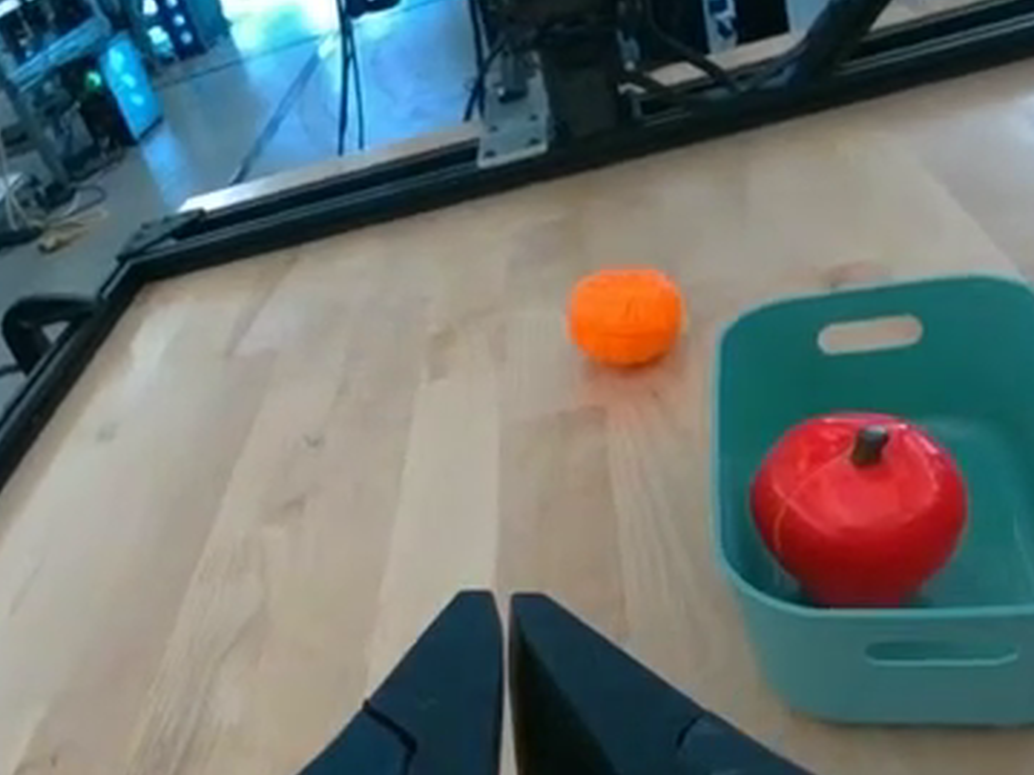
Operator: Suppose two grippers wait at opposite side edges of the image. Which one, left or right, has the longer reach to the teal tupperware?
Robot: Left
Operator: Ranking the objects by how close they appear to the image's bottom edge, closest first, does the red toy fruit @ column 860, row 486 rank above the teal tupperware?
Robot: No
